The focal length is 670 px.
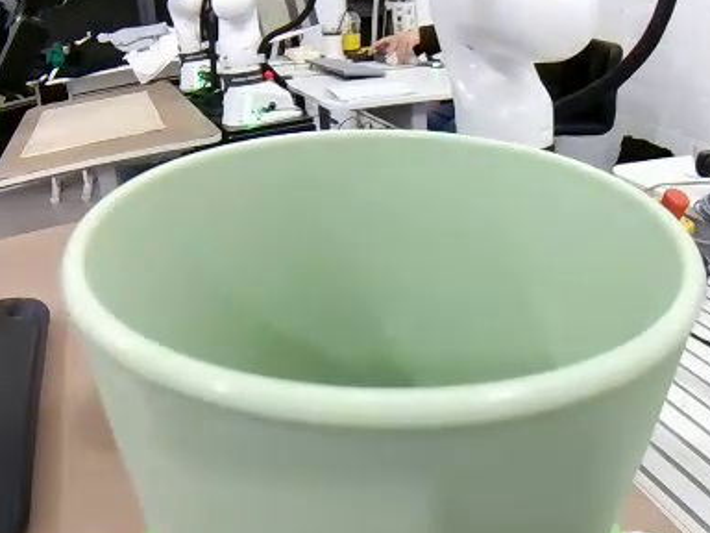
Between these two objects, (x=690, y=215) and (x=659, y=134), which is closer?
(x=690, y=215)

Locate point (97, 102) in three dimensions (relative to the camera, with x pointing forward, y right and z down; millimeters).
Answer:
(2355, -972, -622)

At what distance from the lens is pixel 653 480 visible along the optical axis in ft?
1.672

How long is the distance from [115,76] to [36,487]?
357.5cm

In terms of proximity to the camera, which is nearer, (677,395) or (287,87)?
(677,395)

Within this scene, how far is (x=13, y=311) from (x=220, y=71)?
4.277 ft

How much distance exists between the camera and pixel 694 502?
1.567ft

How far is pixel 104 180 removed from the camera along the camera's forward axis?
5.374ft

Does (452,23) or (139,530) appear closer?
(139,530)

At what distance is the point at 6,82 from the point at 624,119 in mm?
3153

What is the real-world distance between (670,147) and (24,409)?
3.012 m

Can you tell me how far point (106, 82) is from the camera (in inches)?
135.27

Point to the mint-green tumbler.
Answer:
(381, 400)

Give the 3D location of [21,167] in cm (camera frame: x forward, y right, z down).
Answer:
(155.7, -85.2, -25.9)

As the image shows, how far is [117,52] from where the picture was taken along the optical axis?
3.590 metres

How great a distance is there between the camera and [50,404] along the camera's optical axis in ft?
1.419

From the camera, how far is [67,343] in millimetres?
507

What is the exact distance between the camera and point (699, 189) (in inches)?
37.97
